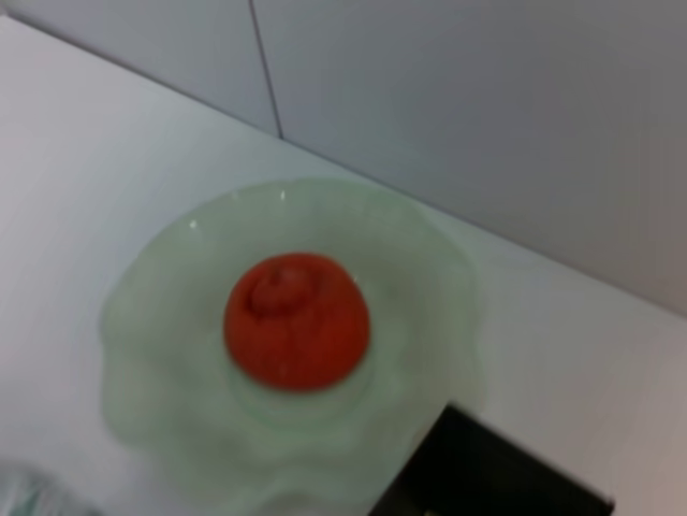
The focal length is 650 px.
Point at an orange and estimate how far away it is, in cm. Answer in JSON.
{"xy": [296, 319], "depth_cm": 36.3}
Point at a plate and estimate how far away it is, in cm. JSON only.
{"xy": [150, 321], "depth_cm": 38.6}
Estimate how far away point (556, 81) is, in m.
0.33
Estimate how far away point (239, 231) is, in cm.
42.0
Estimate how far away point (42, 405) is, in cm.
40.6
